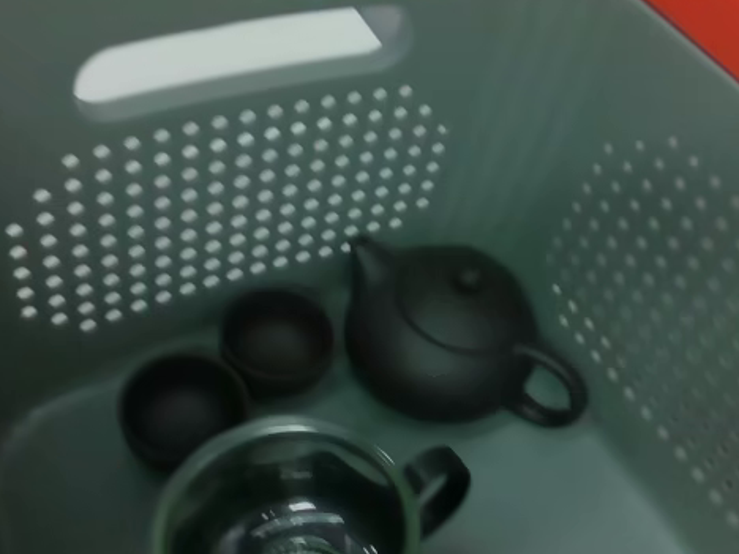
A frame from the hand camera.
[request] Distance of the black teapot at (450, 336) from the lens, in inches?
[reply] Approximately 14.3 in
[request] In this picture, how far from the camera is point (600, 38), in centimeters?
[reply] Approximately 33.6 cm
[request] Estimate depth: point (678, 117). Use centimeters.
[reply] Approximately 32.3 cm
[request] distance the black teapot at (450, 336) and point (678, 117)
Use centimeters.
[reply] Approximately 11.2 cm
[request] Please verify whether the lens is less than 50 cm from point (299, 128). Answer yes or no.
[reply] Yes
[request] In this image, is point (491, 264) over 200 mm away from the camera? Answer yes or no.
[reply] Yes
